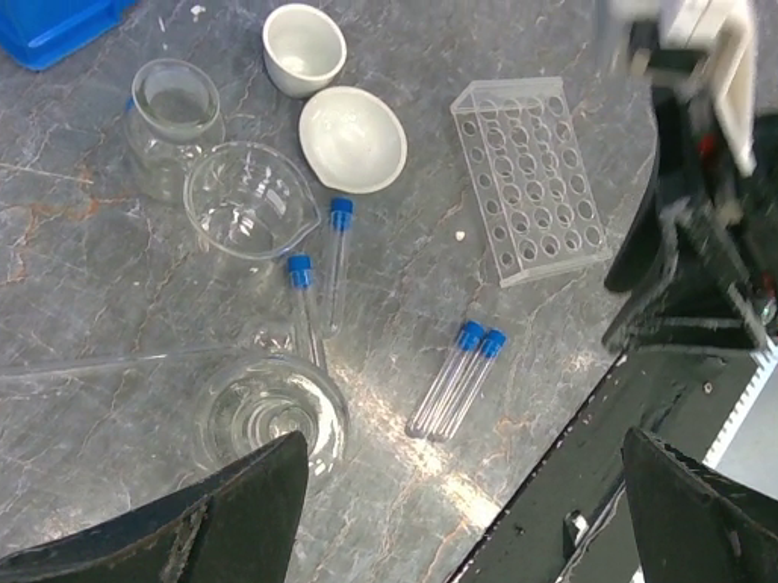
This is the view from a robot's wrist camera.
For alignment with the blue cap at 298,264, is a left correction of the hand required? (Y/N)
Y

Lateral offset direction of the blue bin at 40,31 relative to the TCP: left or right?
left

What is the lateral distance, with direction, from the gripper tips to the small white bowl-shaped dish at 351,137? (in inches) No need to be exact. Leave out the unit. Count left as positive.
+3

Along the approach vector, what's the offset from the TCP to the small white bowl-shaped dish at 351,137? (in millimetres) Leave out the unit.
258

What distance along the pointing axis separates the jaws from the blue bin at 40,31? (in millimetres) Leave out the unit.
227

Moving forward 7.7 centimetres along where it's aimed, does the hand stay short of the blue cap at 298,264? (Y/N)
Y

